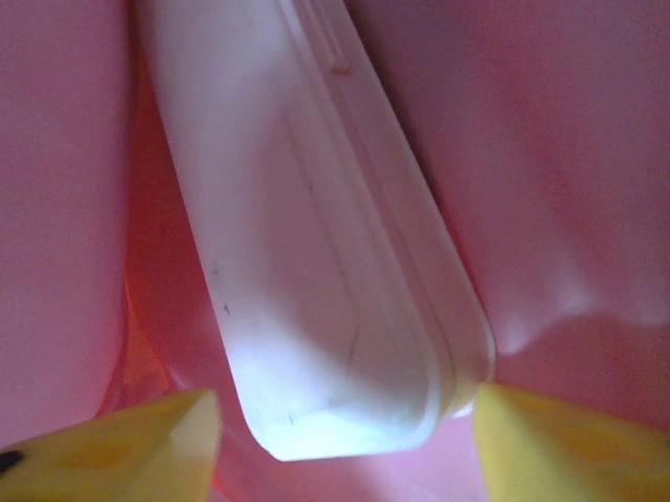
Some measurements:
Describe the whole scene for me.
A pale, rounded case-like object with a seam along one side and a few dark scuffs lies at an angle on a glossy pink surface. Two yellow gripper fingertips poke in from the lower left and lower right. Some orange-red shows along the left side, and the picture is a bit soft.
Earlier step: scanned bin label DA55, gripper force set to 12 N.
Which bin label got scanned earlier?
The bin label scanned was DA55.
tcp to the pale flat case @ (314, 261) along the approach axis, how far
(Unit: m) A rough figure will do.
around 0.02 meters
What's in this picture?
A close-up of a scuffed whitish case-like object surrounded by pink material, with yellow gripper tips at the bottom corners.
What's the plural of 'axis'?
The plural of 'axis' is 'axes'.
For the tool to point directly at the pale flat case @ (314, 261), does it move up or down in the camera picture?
up
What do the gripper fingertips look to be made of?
Yellow plastic or rubber, by the look of it
